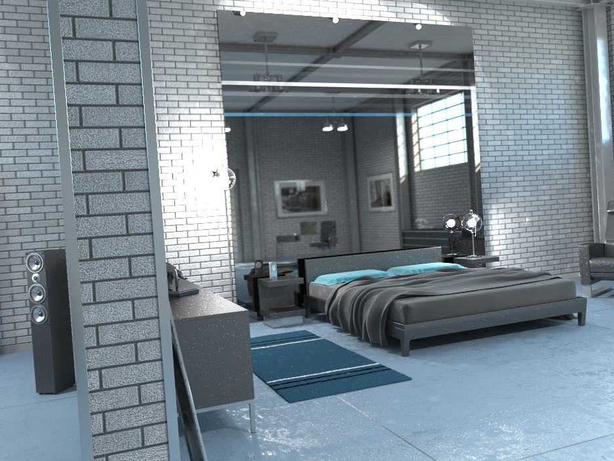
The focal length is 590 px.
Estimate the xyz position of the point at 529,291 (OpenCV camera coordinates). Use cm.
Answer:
(196, 54, 513)

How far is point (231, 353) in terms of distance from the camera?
3187 mm

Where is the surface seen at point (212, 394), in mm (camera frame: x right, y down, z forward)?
(-505, 880, 3152)

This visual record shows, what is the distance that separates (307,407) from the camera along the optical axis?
3.61 metres

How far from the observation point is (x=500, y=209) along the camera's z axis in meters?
8.03

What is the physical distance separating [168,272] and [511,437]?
241cm

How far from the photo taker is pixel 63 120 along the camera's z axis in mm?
1888

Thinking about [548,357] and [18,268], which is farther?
[18,268]

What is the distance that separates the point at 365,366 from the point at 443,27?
4.97 m

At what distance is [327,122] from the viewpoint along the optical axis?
273 inches

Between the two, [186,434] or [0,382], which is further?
[0,382]

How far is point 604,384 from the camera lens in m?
3.64

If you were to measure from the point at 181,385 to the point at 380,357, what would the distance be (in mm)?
2575

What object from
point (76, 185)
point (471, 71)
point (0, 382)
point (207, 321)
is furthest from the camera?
point (471, 71)

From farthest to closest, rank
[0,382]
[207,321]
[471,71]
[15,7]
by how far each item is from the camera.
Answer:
1. [471,71]
2. [15,7]
3. [0,382]
4. [207,321]

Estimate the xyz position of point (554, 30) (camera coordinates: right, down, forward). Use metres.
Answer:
(3.55, -2.88, 8.36)

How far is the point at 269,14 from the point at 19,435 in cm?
504

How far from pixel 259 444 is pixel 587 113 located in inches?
295

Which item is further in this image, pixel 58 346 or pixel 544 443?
pixel 58 346

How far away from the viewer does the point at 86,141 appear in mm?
1917

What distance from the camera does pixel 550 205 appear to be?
8.34 m

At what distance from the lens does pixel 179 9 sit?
6.47 metres

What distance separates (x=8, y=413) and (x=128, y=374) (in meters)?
2.50
